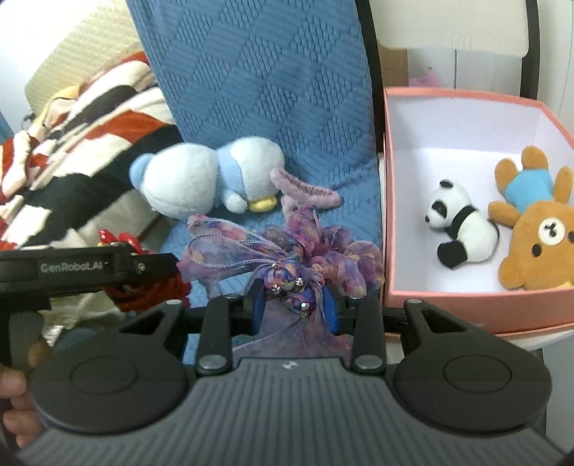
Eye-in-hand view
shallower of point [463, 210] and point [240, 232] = point [240, 232]
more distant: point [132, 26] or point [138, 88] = point [132, 26]
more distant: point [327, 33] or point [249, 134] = point [249, 134]
